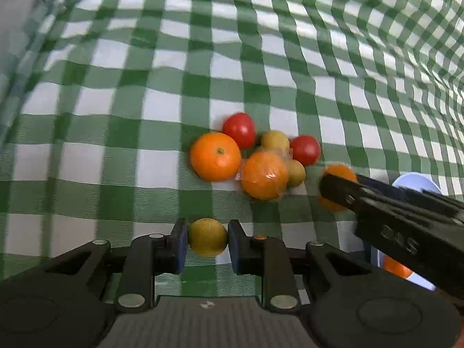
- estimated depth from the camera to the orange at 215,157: 19 cm
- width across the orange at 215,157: 4 cm
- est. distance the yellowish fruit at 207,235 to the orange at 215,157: 7 cm
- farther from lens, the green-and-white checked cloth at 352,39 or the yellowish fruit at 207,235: the green-and-white checked cloth
